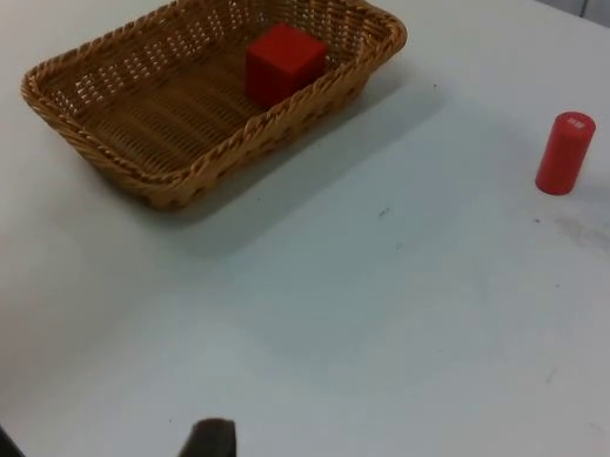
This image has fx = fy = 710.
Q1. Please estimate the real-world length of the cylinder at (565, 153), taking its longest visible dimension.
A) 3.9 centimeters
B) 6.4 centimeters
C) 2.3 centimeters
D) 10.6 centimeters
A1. B) 6.4 centimeters

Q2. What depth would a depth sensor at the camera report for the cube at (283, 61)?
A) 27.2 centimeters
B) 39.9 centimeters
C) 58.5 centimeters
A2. C) 58.5 centimeters

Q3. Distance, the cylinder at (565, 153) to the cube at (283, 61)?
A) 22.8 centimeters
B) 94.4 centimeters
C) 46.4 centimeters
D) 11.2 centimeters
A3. A) 22.8 centimeters

